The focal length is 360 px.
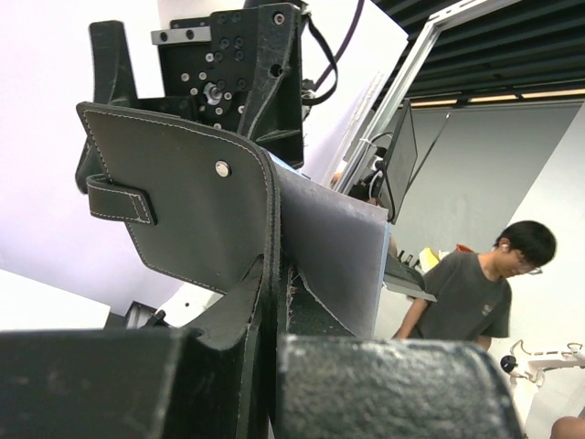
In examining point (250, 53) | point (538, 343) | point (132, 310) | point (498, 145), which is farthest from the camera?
point (498, 145)

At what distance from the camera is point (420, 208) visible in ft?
12.172

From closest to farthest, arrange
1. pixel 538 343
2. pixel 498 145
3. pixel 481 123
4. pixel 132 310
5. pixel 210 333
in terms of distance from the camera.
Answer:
pixel 210 333 < pixel 132 310 < pixel 538 343 < pixel 498 145 < pixel 481 123

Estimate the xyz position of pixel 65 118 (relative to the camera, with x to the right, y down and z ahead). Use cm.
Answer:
(-44.0, -20.5, 69.5)

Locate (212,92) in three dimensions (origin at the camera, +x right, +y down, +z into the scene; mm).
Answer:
(-56, -94, 257)

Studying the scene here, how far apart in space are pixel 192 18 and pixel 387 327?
294.7 cm

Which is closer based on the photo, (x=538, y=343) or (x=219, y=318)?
(x=219, y=318)

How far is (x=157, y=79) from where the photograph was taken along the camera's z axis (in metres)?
0.725

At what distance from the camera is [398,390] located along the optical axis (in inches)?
1.21

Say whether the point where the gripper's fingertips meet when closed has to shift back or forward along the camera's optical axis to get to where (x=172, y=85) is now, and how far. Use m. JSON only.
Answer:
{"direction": "forward", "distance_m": 0.115}

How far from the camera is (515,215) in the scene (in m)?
2.620

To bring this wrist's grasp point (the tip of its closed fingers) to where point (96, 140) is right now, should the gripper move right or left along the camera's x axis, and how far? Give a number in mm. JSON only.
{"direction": "left", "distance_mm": 82}

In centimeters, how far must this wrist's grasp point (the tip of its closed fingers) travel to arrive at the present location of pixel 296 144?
12.0

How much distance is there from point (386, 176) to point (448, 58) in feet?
10.707

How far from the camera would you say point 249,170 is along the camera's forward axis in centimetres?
13.3

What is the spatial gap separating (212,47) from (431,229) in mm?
3486

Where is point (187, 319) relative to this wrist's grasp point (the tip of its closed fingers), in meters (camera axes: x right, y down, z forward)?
(-0.142, 0.120, 0.364)

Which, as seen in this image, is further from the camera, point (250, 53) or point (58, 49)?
point (58, 49)

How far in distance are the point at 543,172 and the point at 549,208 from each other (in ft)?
1.157

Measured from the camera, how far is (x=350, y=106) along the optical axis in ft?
3.073

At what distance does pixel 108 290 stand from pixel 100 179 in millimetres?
715

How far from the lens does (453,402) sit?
30 mm

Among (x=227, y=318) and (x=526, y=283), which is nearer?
(x=227, y=318)

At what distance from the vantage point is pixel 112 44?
23.4 cm

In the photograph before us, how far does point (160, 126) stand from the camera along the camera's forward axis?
0.466 ft

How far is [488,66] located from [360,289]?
146.49 inches

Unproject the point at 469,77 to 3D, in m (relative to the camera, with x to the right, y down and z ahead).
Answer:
(1.711, -1.399, 3.407)
